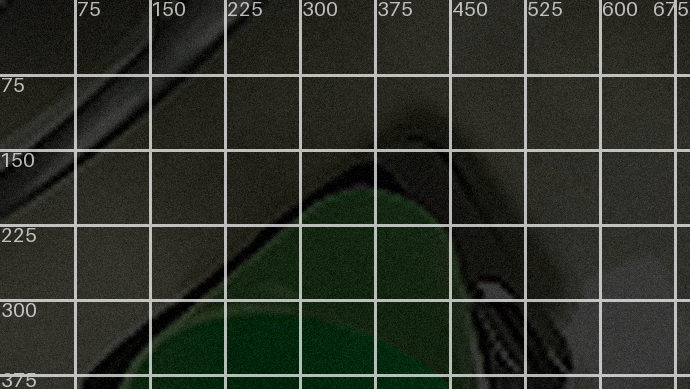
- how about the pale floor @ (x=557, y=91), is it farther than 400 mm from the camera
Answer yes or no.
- yes
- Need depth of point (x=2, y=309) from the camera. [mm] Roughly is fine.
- About 1382 mm.
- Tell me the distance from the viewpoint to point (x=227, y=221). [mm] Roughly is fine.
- I'd say 1027 mm.
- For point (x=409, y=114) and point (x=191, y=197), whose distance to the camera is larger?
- I'd go with point (x=191, y=197).
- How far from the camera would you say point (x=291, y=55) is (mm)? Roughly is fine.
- Depth: 939 mm.
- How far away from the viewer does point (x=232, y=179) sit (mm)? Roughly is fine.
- Maybe 1014 mm.
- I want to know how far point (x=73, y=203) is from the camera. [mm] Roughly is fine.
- Approximately 1236 mm.
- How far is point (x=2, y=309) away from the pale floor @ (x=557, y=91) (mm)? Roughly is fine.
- Best guess: 1377 mm.
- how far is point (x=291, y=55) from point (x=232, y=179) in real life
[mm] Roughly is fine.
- roughly 256 mm
